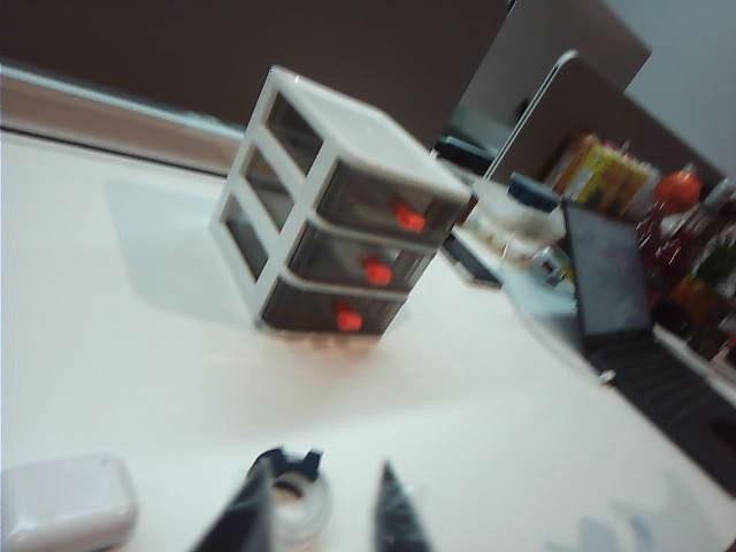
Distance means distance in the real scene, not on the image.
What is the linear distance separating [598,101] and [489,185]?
332mm

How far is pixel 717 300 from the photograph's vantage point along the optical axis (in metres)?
0.936

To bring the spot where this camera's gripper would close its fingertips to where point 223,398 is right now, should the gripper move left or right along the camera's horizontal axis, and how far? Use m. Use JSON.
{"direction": "left", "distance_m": 0.091}

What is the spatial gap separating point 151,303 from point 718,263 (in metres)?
0.943

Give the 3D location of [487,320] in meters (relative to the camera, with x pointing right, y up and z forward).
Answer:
(0.142, -0.056, 0.678)

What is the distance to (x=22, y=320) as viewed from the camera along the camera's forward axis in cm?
31.0

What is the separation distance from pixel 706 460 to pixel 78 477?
0.644 meters

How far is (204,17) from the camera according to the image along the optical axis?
24.38 inches

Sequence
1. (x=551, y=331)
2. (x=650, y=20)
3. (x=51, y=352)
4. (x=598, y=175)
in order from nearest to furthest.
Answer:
1. (x=51, y=352)
2. (x=551, y=331)
3. (x=598, y=175)
4. (x=650, y=20)

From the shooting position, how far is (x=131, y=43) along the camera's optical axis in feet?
1.967

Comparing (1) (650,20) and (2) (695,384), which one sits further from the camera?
(1) (650,20)

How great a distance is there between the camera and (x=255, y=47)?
0.671m

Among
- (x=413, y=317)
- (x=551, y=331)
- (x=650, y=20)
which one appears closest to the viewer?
(x=413, y=317)

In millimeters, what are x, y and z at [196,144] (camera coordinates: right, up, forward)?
(-232, 170, 669)

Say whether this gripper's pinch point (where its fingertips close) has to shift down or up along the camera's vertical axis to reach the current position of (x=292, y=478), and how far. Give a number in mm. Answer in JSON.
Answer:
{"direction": "down", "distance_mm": 76}

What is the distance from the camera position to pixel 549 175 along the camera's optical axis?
115.8cm

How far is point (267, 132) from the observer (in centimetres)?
44.1

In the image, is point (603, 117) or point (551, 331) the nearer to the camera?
point (551, 331)

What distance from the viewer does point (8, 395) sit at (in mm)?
267

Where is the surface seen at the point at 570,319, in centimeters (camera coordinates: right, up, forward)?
(31.3, -6.8, 84.7)

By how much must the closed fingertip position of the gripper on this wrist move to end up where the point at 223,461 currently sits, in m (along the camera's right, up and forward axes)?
(-0.079, -0.067, 0.204)

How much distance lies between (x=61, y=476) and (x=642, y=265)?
0.929 meters

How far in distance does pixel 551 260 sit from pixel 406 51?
0.414 metres

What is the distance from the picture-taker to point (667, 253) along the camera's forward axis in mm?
962

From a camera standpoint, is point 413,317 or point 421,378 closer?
point 421,378

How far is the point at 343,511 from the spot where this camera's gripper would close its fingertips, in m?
0.240

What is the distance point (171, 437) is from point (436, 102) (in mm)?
735
